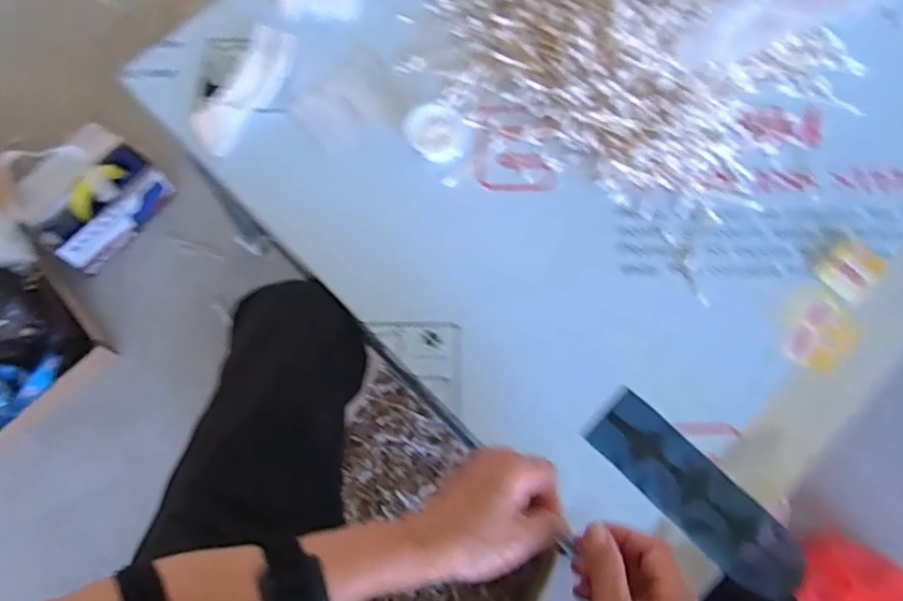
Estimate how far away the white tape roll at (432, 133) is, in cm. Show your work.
Edges: (403, 133), (470, 133)
True span ≈ 6.5 cm
Span in pixels = 470 − 403 = 67 px
Focal length ≈ 630 px
Depth = focal length × true span / span in pixels = 630 × 6.5 / 67 = 61.1 cm
